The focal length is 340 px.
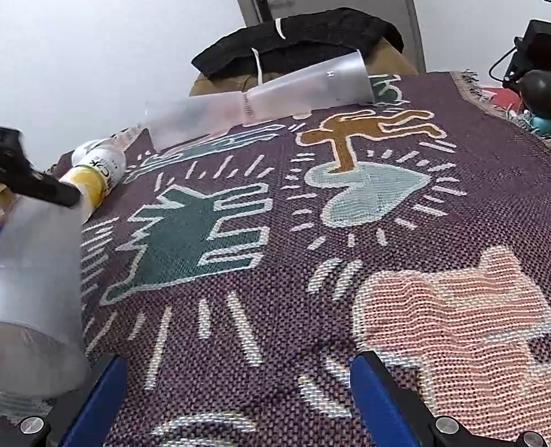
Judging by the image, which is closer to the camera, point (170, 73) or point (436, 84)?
point (436, 84)

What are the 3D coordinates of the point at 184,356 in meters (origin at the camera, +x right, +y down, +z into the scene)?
(-0.050, 0.074, 0.172)

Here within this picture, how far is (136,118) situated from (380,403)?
2.08 m

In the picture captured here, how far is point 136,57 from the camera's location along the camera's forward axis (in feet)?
5.36

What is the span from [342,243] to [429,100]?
1.178 feet

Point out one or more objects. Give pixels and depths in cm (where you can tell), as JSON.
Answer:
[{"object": "figurine", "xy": [544, 98]}, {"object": "cloth", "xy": [286, 274], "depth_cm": 20.5}]

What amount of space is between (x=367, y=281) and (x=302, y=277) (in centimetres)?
4.0

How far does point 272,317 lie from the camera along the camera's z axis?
0.18 m

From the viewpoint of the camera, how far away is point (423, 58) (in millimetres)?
1581

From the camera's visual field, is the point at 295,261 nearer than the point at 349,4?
Yes

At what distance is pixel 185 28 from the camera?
5.109 ft

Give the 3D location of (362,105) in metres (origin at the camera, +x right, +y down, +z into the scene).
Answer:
(0.135, -0.182, 0.482)

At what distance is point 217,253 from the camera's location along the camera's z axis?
0.25 m

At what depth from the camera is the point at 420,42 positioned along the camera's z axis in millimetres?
1532

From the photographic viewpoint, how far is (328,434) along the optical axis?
119 millimetres

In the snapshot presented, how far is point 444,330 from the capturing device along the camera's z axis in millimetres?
145

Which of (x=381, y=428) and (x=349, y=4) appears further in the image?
(x=349, y=4)

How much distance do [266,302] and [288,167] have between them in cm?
18.6
